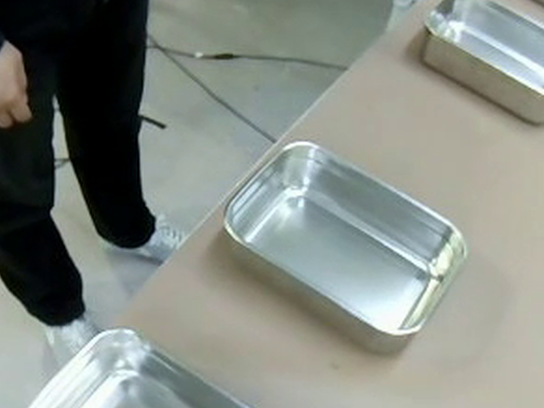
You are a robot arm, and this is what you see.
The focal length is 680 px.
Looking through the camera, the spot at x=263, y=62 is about 2.061 m away.
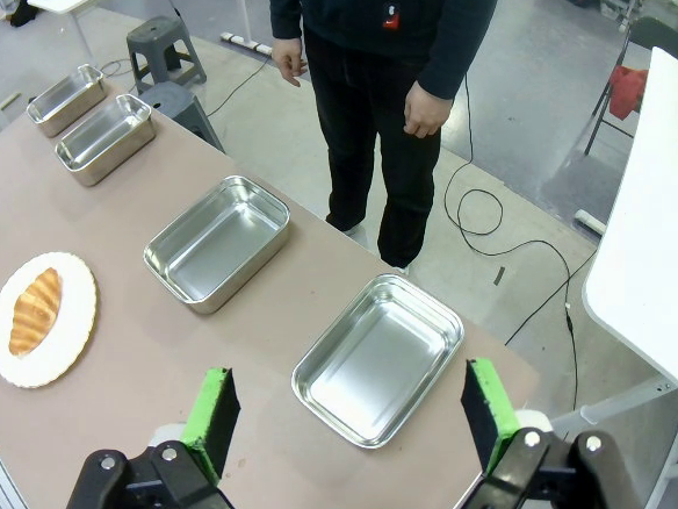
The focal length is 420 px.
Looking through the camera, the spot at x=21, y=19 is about 2.965 m away.
